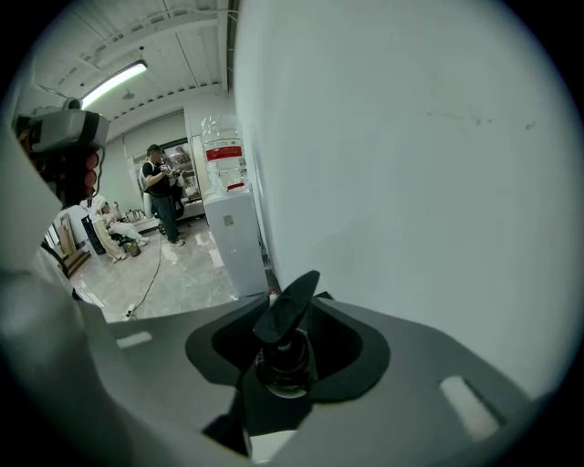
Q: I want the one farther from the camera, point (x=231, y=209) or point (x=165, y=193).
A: point (x=165, y=193)
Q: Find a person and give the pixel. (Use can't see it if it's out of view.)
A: (x=165, y=195)
